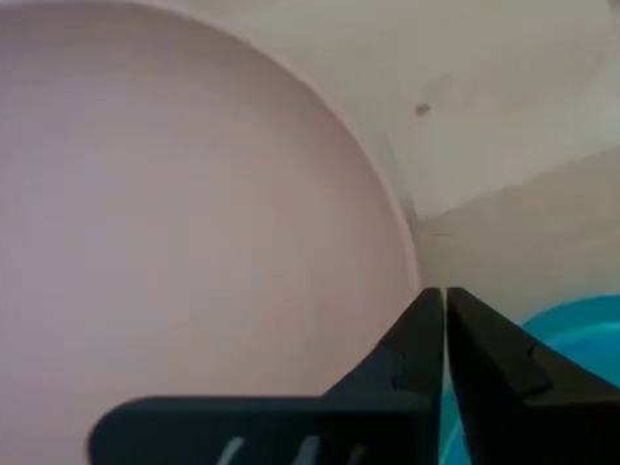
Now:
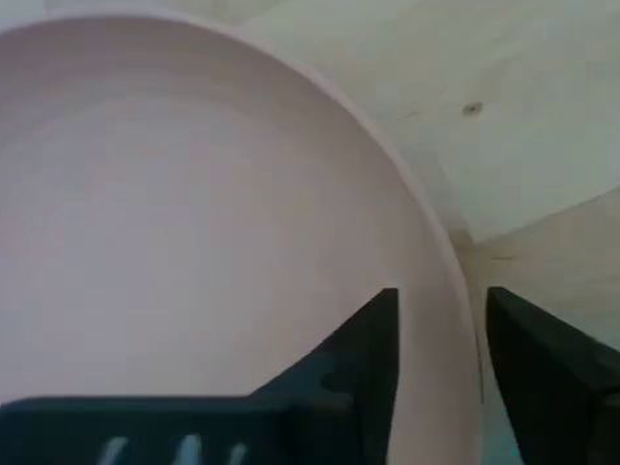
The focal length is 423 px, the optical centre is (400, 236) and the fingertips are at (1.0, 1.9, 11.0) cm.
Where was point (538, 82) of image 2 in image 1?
[475, 91]
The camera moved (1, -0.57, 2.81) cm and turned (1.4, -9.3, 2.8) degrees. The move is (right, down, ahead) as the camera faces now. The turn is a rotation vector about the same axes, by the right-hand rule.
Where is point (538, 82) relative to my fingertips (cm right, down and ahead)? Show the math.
In image 1: (475, 91)
Lens distortion: small, but there's too little parallax to triangulate reliably
Estimated depth ≈ 13.3 cm
Right of the camera = (x - centre x) × depth / focal length = (538 - 400) × 13.3 / 423 = 4.3 cm
Down from the camera = (y - centre y) × depth / focal length = (82 - 236) × 13.3 / 423 = -4.8 cm
Offset = (right, down, depth) - fingertips = (4.3, -4.8, 13.3) - (1.0, 1.9, 11.0) = (3.3, -6.7, 2.3) cm
Between the fingers? no
